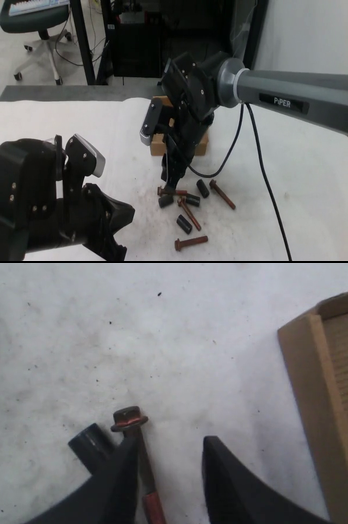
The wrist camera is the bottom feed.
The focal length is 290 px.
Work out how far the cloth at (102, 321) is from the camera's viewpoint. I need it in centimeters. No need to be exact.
The camera is 16 cm from the cloth at (102, 321).
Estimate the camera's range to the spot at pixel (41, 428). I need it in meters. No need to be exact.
Approximately 0.16 m.
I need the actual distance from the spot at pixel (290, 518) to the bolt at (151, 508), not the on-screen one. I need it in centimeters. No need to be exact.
Roughly 11 cm.
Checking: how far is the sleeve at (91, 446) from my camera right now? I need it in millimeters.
Around 149 mm.
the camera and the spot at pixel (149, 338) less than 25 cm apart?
yes
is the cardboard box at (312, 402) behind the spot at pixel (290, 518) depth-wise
yes
